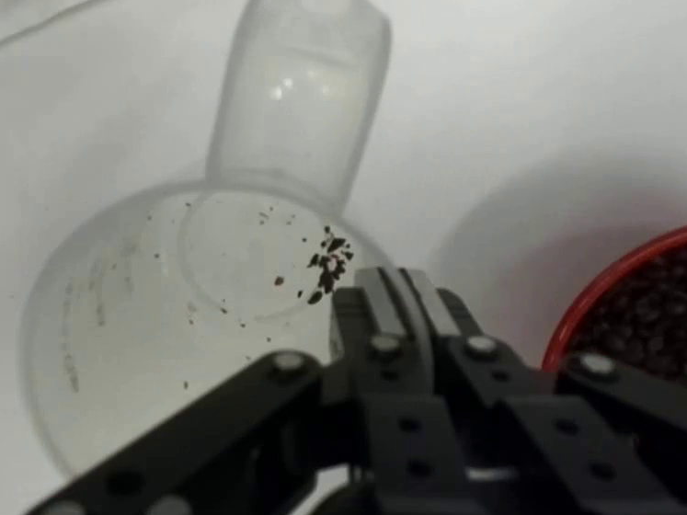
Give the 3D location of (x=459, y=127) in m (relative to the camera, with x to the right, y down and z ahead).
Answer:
(0.058, -0.067, 0.353)

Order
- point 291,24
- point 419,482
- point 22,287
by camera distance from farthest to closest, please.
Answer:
point 22,287 > point 291,24 > point 419,482

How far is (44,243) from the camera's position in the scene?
366 mm

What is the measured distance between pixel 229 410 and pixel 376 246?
24.6 centimetres

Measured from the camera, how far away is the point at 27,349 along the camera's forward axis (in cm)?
37.3

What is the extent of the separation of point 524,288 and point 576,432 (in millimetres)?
275

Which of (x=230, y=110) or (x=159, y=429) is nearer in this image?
(x=159, y=429)

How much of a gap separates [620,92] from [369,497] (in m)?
0.311

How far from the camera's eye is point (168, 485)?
8.9 centimetres

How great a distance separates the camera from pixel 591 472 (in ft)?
0.310

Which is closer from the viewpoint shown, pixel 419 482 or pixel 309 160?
pixel 419 482

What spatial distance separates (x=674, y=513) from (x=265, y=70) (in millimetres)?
292

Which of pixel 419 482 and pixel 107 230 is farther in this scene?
pixel 107 230

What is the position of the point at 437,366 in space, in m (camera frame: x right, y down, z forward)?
(0.018, 0.022, 0.140)

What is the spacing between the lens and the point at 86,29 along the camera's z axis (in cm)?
34.3

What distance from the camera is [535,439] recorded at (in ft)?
0.342

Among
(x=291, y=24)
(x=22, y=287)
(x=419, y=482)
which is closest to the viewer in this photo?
(x=419, y=482)

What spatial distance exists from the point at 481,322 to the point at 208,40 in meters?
0.208

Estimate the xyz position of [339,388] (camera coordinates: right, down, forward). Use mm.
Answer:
(-1, 24, 123)

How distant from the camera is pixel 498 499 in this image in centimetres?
9.6

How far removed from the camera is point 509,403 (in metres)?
0.115

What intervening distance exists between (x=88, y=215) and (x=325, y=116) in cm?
14.2

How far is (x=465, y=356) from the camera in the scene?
5.23 inches
